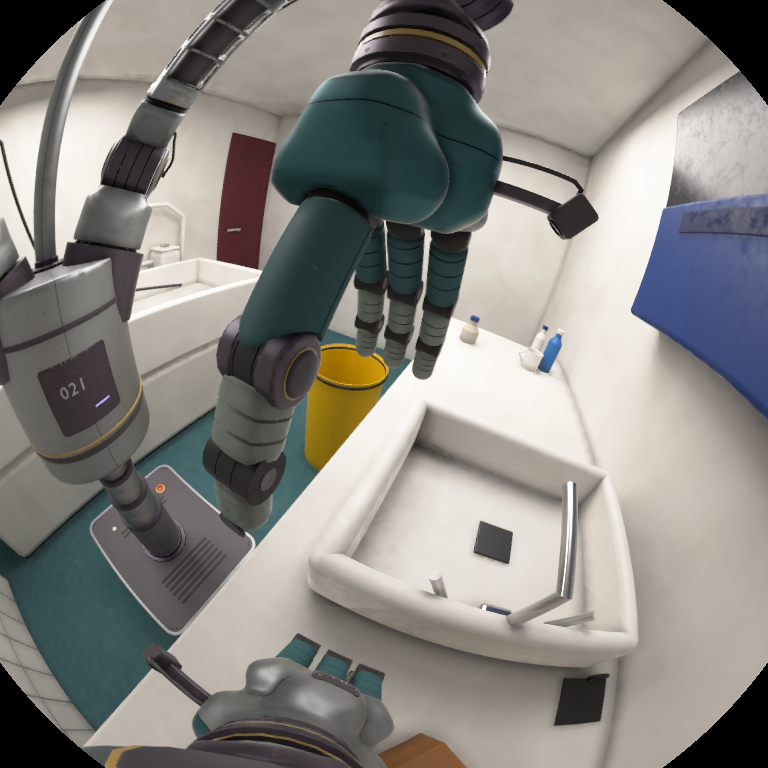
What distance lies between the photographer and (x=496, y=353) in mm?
1396

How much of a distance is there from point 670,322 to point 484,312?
2.225 m

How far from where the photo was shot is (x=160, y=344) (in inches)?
46.10

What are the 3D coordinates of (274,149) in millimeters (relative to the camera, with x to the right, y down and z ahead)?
(-1325, -2837, 2459)

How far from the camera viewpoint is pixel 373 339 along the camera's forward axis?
32.4 cm

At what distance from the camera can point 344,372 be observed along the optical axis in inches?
65.32

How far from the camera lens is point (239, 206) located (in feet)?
8.298

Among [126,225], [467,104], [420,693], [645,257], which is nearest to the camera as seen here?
[467,104]

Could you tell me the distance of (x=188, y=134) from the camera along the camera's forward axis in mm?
1461

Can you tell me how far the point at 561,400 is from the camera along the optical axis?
1.121 meters

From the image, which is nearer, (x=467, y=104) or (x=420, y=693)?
(x=467, y=104)

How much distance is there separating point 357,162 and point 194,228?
3.205 m

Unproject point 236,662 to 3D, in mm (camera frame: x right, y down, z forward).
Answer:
(-207, 392, 225)

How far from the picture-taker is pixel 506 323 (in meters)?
2.503

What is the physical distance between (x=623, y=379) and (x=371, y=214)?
1.074m

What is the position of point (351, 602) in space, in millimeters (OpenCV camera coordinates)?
(-44, 298, 309)

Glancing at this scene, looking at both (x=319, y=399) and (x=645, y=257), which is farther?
(x=319, y=399)

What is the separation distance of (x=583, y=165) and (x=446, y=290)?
110.79 inches

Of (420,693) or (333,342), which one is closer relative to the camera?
(420,693)

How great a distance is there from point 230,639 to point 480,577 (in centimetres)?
42.6

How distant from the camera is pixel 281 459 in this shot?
13.0 cm

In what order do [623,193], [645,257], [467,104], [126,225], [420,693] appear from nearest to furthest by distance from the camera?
[467,104] < [420,693] < [126,225] < [645,257] < [623,193]

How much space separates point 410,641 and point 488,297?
2.638 metres
